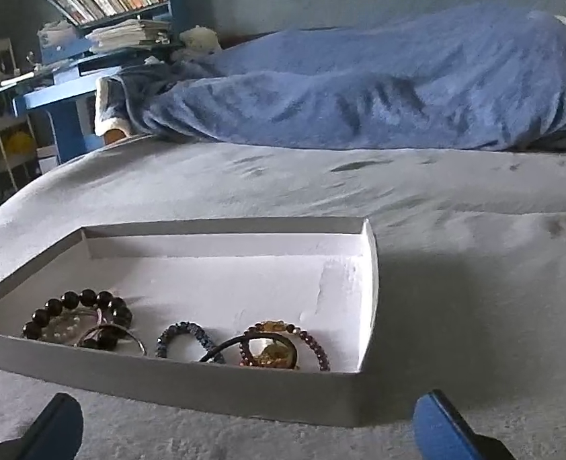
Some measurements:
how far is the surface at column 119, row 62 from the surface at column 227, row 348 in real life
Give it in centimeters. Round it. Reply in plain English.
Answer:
The surface at column 227, row 348 and the surface at column 119, row 62 sit about 147 cm from each other.
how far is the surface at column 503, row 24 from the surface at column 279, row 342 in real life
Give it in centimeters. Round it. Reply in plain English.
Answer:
The surface at column 279, row 342 and the surface at column 503, row 24 sit about 109 cm from each other.
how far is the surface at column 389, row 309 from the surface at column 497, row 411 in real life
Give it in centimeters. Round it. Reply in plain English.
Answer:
The surface at column 497, row 411 and the surface at column 389, row 309 sit about 11 cm from each other.
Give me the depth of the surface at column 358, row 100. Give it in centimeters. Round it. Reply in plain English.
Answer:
The estimated depth of the surface at column 358, row 100 from the camera is 96 cm.
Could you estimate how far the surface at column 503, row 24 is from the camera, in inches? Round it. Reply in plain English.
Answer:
Along the camera's viewing axis, the surface at column 503, row 24 is 36 in out.
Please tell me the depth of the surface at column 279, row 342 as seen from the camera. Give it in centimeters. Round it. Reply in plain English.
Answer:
Along the camera's viewing axis, the surface at column 279, row 342 is 25 cm out.
